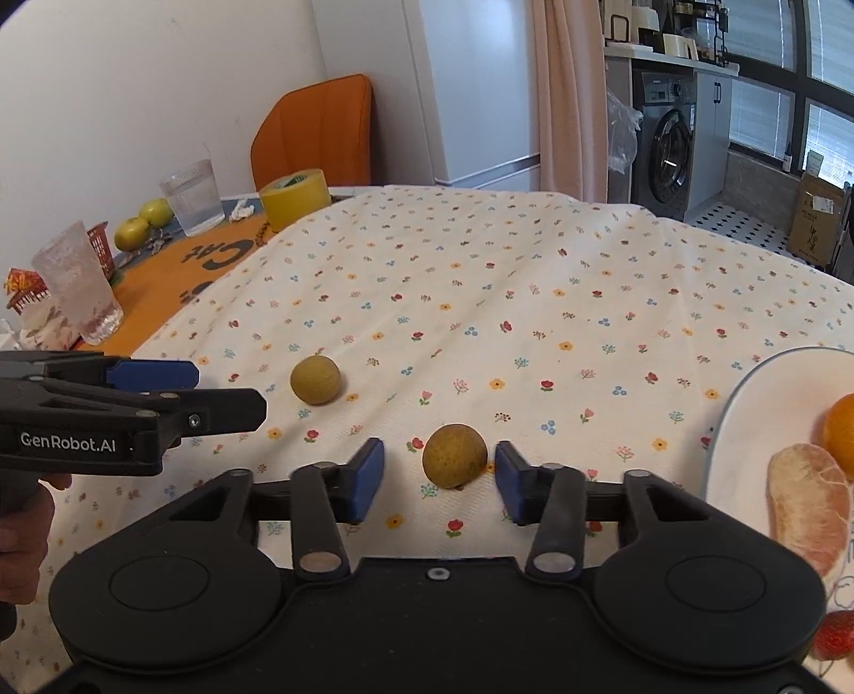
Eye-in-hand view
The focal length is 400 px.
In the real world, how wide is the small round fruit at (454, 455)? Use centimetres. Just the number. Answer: 3
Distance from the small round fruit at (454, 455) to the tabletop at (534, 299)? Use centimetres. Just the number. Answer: 13
